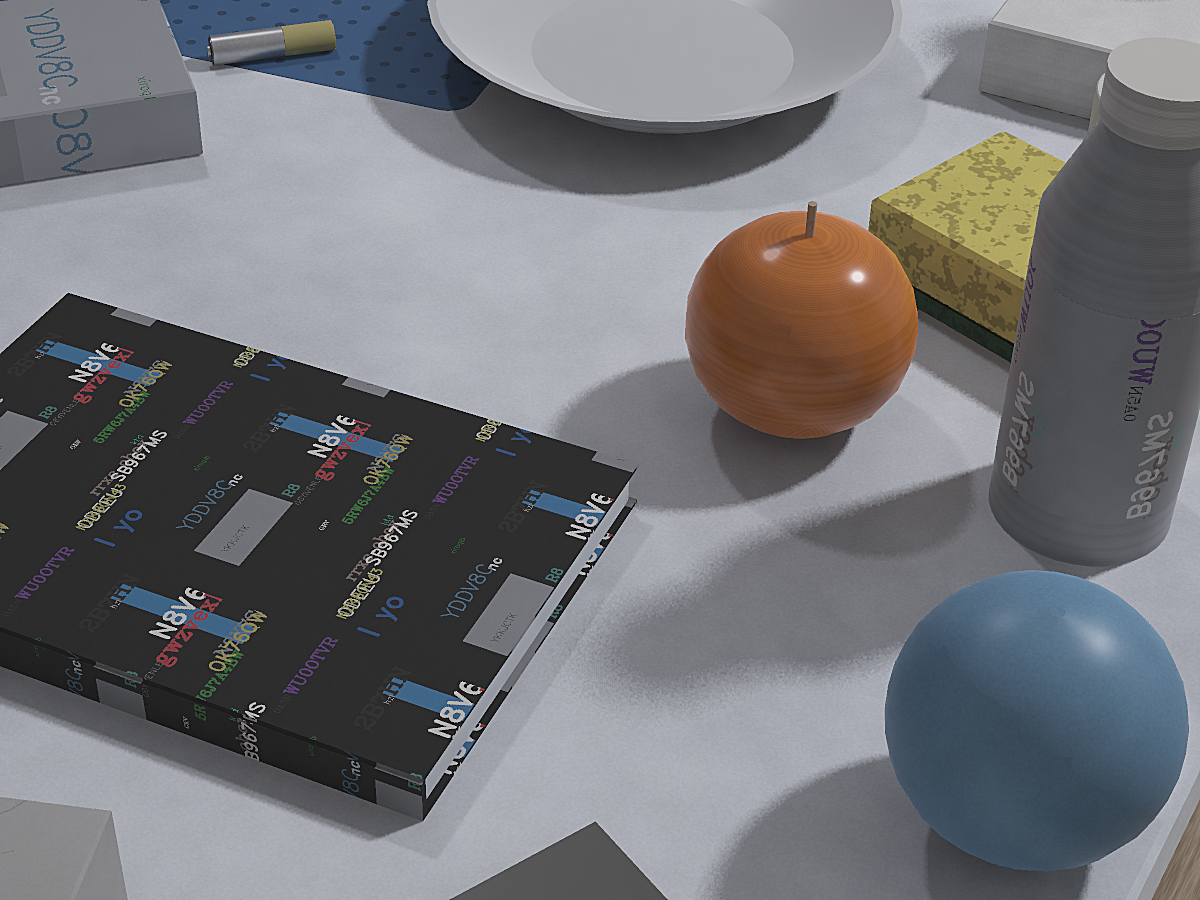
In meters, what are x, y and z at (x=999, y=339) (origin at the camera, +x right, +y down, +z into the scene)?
(0.118, -0.033, 0.644)

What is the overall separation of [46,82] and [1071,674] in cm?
41.3

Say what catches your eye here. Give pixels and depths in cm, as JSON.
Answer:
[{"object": "bottle", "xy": [1110, 325], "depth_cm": 52.8}]

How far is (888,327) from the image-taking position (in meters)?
0.583

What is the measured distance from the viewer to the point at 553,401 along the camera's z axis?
24.67 inches

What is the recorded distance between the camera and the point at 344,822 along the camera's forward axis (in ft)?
1.651

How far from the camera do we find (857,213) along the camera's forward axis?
2.316ft

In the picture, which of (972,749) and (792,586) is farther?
(792,586)

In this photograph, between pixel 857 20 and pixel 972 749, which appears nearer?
pixel 972 749

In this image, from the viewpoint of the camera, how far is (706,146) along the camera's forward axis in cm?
73.6

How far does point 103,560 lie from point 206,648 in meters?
0.043

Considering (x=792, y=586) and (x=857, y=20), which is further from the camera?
(x=857, y=20)

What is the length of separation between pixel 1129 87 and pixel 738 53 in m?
0.290

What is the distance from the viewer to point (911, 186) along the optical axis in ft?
2.182

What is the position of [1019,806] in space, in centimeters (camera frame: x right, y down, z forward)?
(8.9, 7.5, 45.9)

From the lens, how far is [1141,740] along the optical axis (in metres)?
0.458

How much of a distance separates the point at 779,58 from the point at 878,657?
0.296m

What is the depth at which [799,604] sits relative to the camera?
0.563m
